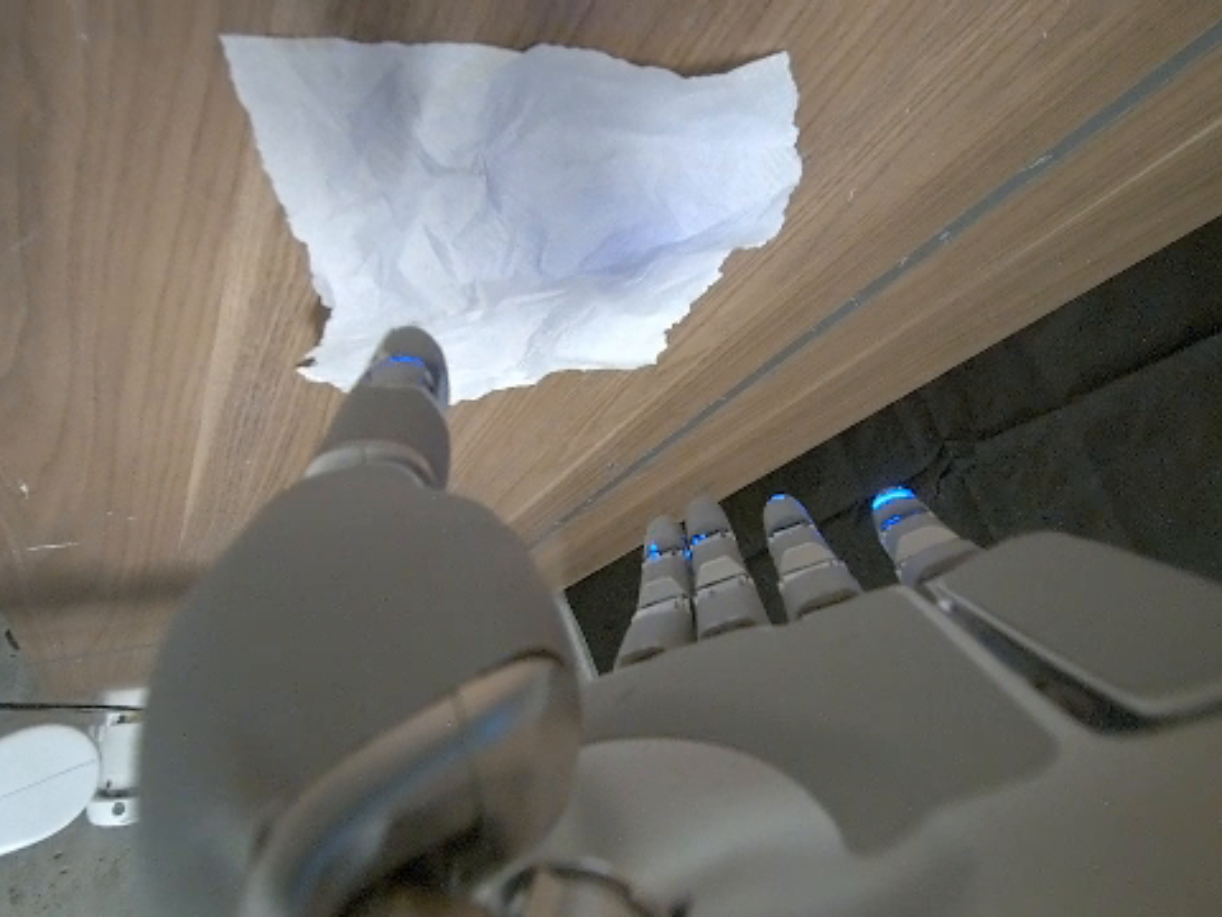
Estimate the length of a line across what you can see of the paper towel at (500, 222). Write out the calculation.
Real span ~ 20.4 cm
Opposite edges: (288, 215), (773, 231)
Span in pixels = sqrt((773 - 288)**2 + (231 - 215)**2) = 485 px
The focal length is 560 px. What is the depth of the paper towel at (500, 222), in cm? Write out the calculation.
Depth = focal length * real span / span in pixels = 560 * 20.4 / 485 = 23.6 cm
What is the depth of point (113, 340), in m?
0.23
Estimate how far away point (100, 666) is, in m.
0.64
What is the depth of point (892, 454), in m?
0.70
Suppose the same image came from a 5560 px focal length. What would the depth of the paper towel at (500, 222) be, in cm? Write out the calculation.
Depth = focal length * real span / span in pixels = 5560 * 20.4 / 485 = 233.9 cm
